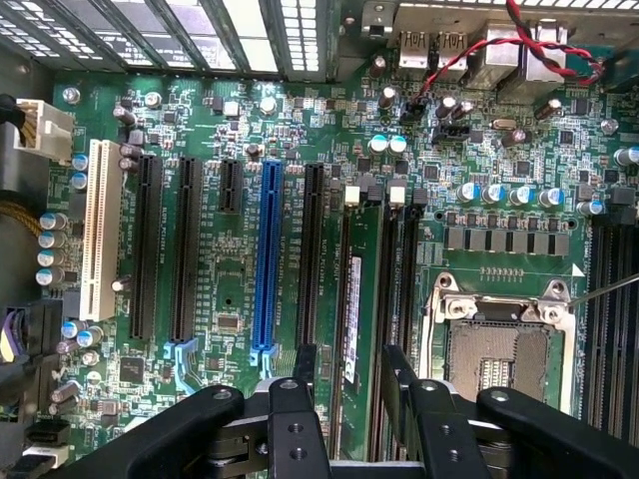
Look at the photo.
Q1. Where along the depth axis is the spot at (570, 103), counting from the camera?
A1. 0.195m

Q2. Tell me how far into the scene the spot at (15, 304) sits, measured from the camera.
A2. 0.187m

Q3. Given 0.1m, is the spot at (220, 276) nearer the camera than that? Write 1 for yes and 0 for no.
A3. 0

Q4. Tell me the distance between the camera and the spot at (476, 68).
A4. 0.177m

Q5. In the actual world, the spot at (44, 79) is how far from the spot at (15, 304)?
A5. 0.113m

